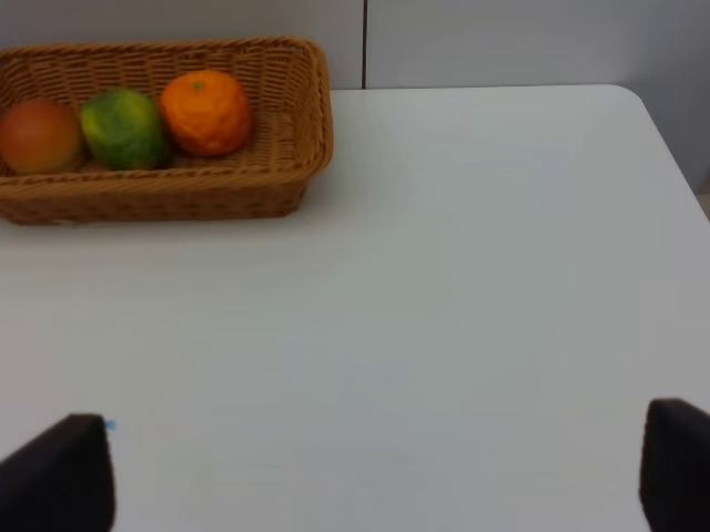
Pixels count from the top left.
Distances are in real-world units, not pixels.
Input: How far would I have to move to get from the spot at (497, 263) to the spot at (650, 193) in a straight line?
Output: About 15.7 centimeters.
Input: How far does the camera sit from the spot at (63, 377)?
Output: About 43.5 centimeters.
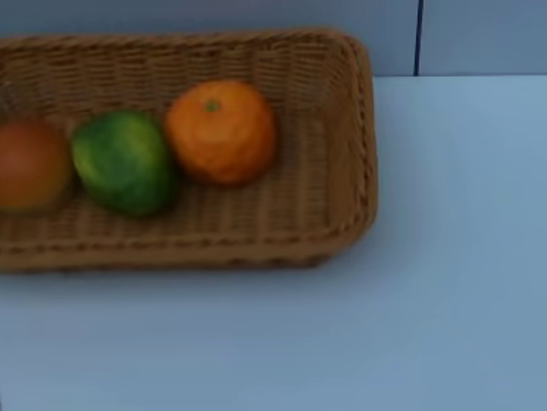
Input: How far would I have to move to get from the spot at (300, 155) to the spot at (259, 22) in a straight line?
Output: About 9.7 centimeters.
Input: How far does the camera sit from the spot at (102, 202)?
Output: About 57.4 centimeters.
